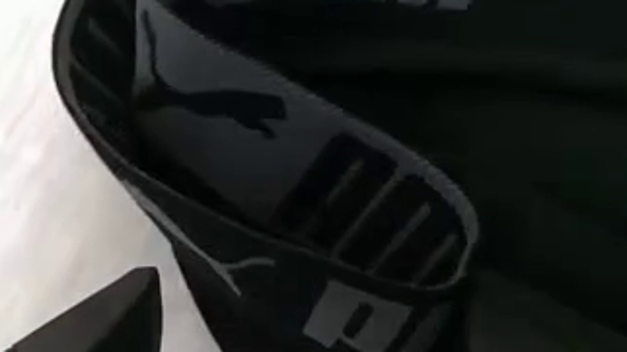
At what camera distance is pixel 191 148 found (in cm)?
12.0

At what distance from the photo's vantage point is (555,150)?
0.493ft

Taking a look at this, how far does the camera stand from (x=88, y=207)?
148mm

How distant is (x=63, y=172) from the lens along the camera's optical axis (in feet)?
0.491

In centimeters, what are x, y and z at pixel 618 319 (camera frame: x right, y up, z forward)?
(6.3, -3.0, 13.6)

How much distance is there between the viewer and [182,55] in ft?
0.363

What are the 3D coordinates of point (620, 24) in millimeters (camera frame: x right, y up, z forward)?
(70, 35, 154)

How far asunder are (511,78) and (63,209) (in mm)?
111

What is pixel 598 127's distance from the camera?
153mm

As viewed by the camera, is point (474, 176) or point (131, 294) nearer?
point (131, 294)

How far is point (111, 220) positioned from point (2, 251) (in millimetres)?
28

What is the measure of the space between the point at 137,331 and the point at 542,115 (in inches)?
4.17

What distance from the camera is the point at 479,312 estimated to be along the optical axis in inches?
4.32

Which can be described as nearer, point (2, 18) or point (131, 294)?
point (131, 294)

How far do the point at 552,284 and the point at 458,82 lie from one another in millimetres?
50

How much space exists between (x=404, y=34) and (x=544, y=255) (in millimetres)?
60

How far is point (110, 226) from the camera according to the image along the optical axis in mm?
148

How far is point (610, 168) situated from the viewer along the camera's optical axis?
15.0 centimetres

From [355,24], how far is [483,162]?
1.74 inches

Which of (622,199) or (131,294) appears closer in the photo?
(131,294)

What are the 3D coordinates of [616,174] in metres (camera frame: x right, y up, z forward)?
(0.068, 0.000, 0.150)
